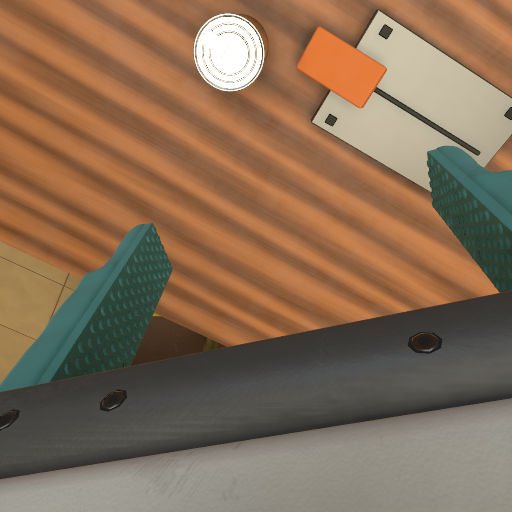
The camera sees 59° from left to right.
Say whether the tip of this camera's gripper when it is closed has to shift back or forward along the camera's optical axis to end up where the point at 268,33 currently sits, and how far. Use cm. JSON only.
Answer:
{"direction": "forward", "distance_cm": 34.0}

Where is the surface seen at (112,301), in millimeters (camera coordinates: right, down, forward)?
(-45, 14, 143)

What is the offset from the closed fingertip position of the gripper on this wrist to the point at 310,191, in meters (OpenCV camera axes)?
(0.060, -0.070, 0.426)

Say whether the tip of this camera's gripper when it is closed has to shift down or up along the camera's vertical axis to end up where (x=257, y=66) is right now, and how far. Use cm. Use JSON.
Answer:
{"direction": "up", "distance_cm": 16.5}

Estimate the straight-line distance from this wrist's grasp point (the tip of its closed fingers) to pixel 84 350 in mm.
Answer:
96

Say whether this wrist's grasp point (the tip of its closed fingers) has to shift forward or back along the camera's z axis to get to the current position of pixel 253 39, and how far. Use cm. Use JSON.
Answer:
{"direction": "forward", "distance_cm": 23.8}

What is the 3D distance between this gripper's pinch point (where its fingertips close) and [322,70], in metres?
0.385

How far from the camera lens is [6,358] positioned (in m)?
1.829

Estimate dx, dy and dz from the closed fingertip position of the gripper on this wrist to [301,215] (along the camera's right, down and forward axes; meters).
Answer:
(0.049, -0.039, 0.443)

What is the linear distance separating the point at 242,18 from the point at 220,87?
0.064 m

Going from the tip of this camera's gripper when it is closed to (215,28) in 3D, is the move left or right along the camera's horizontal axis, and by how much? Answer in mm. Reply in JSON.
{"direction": "left", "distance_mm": 51}

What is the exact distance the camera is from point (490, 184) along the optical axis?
12.8 cm

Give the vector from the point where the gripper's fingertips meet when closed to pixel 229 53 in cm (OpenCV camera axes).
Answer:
(-3.9, -17.5, 24.5)

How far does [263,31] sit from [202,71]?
4.28 inches

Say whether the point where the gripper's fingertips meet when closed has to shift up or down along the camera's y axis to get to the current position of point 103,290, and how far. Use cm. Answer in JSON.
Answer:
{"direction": "down", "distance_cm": 2.7}

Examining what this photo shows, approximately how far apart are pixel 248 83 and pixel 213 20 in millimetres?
63

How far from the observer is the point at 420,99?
536 mm

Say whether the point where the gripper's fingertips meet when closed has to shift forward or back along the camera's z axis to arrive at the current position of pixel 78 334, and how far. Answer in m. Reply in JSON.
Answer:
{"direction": "back", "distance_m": 0.062}

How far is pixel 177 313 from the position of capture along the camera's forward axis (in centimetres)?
71.7

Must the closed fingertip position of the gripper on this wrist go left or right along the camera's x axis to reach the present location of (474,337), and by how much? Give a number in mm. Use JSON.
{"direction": "right", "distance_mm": 17}
